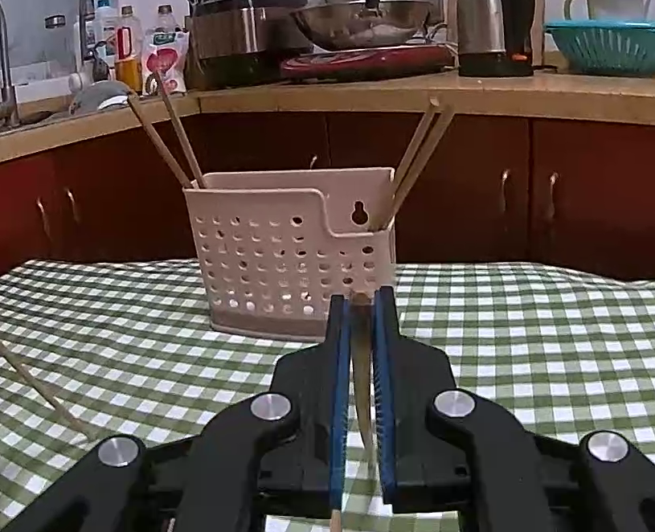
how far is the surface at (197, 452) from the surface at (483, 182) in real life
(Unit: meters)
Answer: approx. 0.700 meters
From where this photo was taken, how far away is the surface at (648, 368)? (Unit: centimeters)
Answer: approx. 33.8 centimeters
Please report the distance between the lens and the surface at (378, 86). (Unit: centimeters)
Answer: approx. 77.4 centimeters
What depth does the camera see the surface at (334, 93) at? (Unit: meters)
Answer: approx. 0.795 meters
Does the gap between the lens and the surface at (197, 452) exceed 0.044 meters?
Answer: yes
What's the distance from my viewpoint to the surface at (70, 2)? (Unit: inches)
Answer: approx. 53.2 inches
